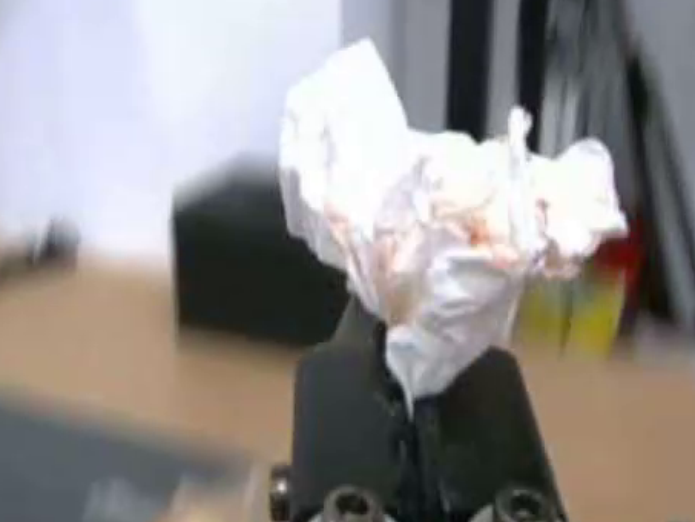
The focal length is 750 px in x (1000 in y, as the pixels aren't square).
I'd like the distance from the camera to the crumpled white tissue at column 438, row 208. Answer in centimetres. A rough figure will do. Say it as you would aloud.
twelve centimetres
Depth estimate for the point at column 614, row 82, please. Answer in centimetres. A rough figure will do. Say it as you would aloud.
two hundred fifty centimetres
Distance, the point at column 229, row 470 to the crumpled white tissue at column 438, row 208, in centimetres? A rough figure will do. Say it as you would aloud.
forty-two centimetres
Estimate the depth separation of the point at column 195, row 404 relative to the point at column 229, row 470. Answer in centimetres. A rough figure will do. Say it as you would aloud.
eight centimetres
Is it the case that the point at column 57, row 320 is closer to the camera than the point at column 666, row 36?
yes
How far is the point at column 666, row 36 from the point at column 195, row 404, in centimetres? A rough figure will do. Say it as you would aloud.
two hundred forty-one centimetres
